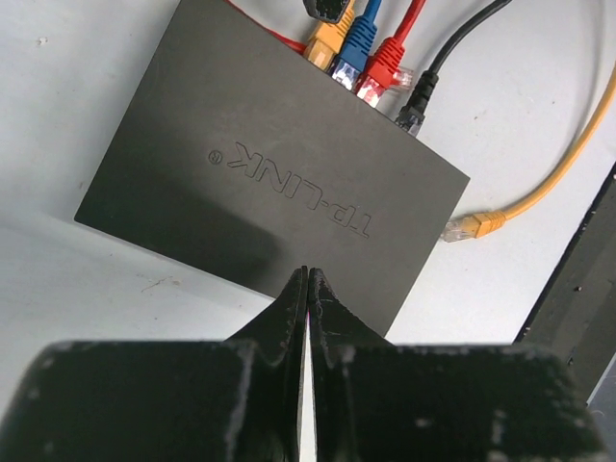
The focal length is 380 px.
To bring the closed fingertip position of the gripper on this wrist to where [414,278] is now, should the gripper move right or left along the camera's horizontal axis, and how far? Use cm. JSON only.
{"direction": "right", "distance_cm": 5.6}

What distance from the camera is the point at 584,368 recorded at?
1.065ft

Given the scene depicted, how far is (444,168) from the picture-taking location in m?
0.190

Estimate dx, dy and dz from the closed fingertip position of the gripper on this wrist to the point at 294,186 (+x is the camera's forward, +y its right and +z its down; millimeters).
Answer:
(13, -6, -38)

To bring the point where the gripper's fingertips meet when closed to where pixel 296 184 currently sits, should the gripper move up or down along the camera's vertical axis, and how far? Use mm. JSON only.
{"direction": "up", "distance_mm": 39}

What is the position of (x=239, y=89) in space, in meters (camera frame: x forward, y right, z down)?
(0.145, -0.028, -0.056)

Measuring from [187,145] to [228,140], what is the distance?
16mm

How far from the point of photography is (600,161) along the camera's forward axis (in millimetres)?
277

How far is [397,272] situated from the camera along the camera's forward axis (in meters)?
0.193

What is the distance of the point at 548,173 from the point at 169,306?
257 mm

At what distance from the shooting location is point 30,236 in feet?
0.499

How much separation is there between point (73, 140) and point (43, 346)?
0.298 feet

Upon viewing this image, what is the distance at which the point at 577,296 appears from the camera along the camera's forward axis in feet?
0.984

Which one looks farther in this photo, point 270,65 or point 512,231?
point 512,231

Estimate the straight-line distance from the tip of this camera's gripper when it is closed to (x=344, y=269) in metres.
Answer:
0.036

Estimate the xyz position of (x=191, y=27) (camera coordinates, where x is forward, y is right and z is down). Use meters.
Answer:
(0.134, -0.043, -0.074)

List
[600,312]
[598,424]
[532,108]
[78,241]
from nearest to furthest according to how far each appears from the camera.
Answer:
[78,241] < [532,108] < [600,312] < [598,424]

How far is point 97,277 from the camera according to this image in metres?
0.165

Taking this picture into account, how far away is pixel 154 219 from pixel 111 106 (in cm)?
5.2

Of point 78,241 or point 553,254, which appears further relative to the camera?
point 553,254

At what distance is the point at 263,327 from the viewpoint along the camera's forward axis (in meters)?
0.090

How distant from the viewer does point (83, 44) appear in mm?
144

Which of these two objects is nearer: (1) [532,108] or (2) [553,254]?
(1) [532,108]

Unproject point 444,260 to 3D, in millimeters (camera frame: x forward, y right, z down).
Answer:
(239, 85, 17)

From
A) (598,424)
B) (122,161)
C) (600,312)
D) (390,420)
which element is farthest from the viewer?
(598,424)

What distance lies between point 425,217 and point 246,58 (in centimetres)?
11.3

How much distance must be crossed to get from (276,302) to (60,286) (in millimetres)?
111
